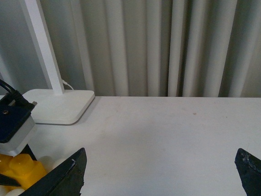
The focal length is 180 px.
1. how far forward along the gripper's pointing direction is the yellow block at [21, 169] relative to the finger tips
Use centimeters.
8.4 centimeters
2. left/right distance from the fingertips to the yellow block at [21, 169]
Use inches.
6.3 inches to the left
